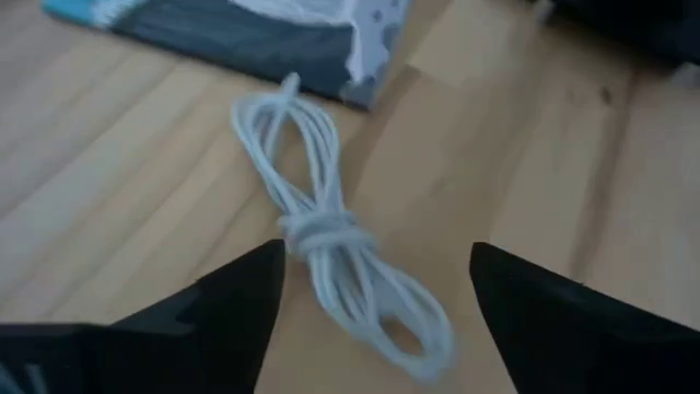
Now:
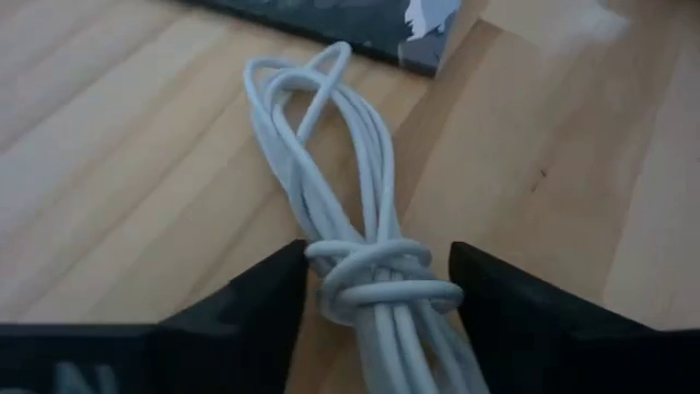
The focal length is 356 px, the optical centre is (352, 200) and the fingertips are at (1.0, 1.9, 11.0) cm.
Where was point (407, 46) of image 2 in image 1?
[348, 88]
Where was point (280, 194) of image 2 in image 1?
[261, 191]
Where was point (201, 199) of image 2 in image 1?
[197, 209]
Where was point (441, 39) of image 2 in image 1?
[374, 83]
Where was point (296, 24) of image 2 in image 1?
[269, 73]
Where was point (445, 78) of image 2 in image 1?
[376, 111]
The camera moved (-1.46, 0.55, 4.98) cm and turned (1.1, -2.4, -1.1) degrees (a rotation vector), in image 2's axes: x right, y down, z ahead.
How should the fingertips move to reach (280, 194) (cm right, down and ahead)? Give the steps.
Match in image 1: (261, 191)
Lens distortion: small
Without the rotation = (261, 191) rotated by (-1.1, 2.4, 1.1) degrees = (277, 196)
Shift in x = 277 − 280 = -3 px, too small to triangulate
Estimated depth ≈ 11.2 cm
Right of the camera = (x − centre x) × depth / focal length = (280 − 352) × 11.2 / 356 = -2.3 cm
Down from the camera = (y − centre y) × depth / focal length = (194 − 200) × 11.2 / 356 = -0.2 cm
From the fingertips = (right, down, depth) − fingertips = (-2.3, -0.2, 11.2) − (1.0, 1.9, 11.0) = (-3.3, -2.1, 0.2) cm
Between the fingers? no
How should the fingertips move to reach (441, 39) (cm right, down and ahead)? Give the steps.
Match in image 1: (374, 83)
Lens distortion: small
Without the rotation = (374, 83) rotated by (-1.1, 2.4, 1.1) degrees = (391, 91)
Shift in y = 91 − 39 = 52 px
Pixels from centre = 91 − 200 = -109 px
Depth = (focal length × move down − pixels from centre × move ahead) / shift = (356 × 0.55 − (-109) × 4.98) / 52 = (195.8 − (-542.82)) / 52 = 738.62 / 52 = 14.2 cm
Right of the camera = (x − centre x) × depth / focal length = (441 − 352) × 14.2 / 356 = 3.5 cm
Down from the camera = (y − centre y) × depth / focal length = (39 − 200) × 14.2 / 356 = -6.4 cm
From the fingertips = (right, down, depth) − fingertips = (3.5, -6.4, 14.2) − (1.0, 1.9, 11.0) = (2.5, -8.3, 3.2) cm
Between the fingers? no
